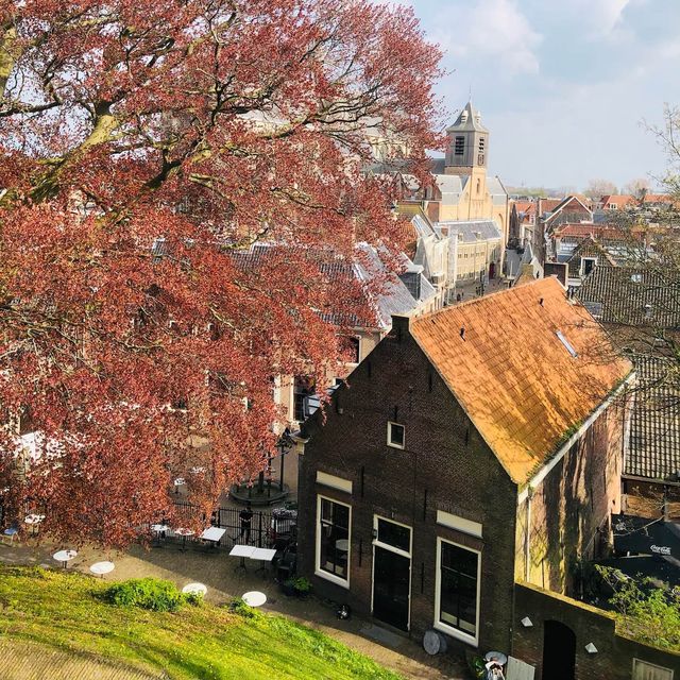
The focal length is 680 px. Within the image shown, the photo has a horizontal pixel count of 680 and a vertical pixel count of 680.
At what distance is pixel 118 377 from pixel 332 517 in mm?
8193

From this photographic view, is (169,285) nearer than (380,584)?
Yes

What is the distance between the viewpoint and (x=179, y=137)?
12.6m

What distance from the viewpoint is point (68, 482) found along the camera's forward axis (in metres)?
9.91

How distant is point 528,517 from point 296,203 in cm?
801

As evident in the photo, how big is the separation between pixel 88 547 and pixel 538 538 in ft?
39.4

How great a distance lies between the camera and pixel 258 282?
13.6 meters

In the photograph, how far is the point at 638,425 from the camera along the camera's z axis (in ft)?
72.7

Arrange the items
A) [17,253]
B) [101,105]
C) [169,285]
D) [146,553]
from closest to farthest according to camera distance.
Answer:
[17,253], [169,285], [101,105], [146,553]

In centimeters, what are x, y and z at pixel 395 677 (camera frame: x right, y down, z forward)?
(107, 649, 1311)

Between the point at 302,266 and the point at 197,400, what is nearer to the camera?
the point at 197,400

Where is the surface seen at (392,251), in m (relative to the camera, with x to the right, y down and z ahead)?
(1.15, -1.94, 14.94)

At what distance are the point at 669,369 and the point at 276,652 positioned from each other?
33.7 ft

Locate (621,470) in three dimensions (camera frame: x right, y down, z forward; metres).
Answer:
(9.10, 4.21, 22.06)

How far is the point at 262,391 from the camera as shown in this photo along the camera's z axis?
1228cm

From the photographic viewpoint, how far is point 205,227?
13609 mm

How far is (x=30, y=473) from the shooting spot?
1009 centimetres

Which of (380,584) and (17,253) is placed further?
(380,584)

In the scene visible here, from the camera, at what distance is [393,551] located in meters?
15.0

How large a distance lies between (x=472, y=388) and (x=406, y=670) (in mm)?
5866

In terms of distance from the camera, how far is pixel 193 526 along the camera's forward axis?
38.4 feet

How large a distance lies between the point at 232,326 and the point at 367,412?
4.09 meters

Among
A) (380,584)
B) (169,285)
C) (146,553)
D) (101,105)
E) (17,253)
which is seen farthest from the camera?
(146,553)
